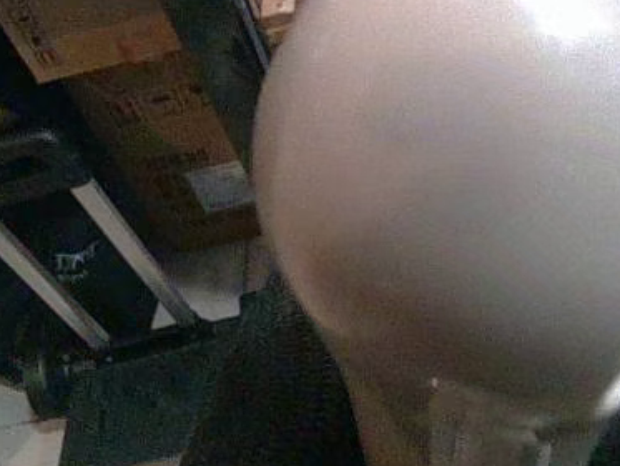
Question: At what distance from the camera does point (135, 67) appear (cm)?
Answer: 83.6

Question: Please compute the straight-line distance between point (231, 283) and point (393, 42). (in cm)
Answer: 100.5

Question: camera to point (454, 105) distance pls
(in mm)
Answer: 52

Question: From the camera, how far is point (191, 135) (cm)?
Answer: 92.4

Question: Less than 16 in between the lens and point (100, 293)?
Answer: No

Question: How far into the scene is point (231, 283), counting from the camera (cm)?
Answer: 104.8

